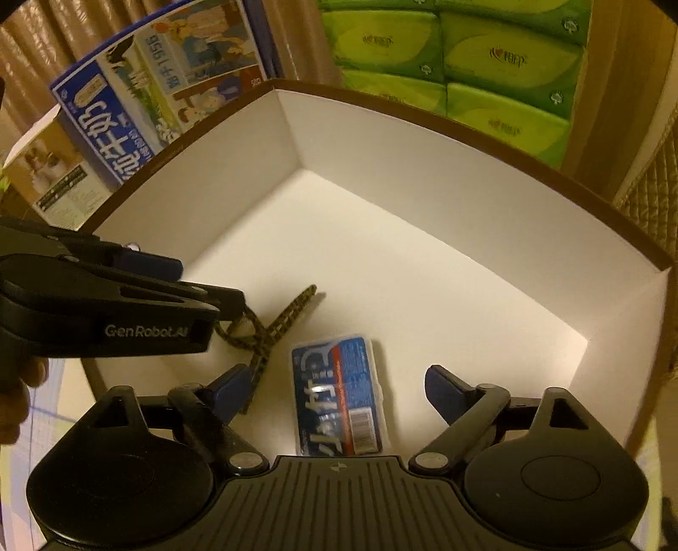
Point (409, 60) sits 251mm from the camera.
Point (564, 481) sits 42mm from the camera.
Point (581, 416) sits 63mm from the camera.
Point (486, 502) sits 42mm from the camera.
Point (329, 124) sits 246mm from the camera.
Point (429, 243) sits 264mm from the camera.
